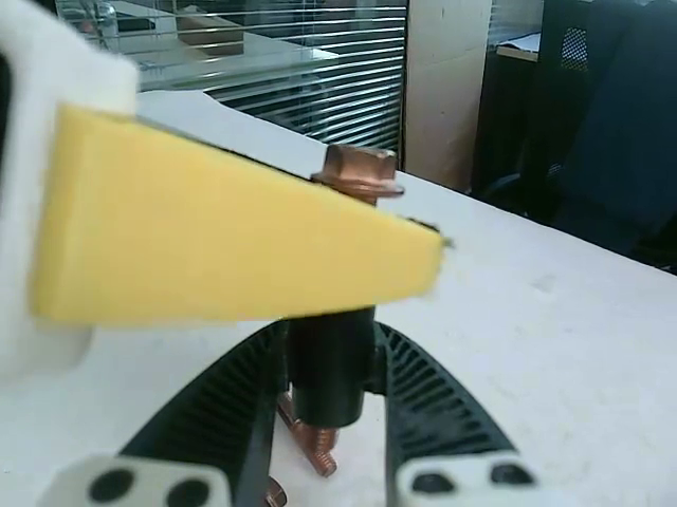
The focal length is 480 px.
- which farther the black sleeve at (329, 359) vs the point at (376, 40): the point at (376, 40)
- more distant: the point at (508, 448) or the point at (512, 94): the point at (512, 94)
- the black sleeve at (329, 359) to the point at (207, 481) dist: 1.9 inches
- the point at (207, 481) camera range: 2.9 inches
- range to the point at (198, 348): 11.4 inches
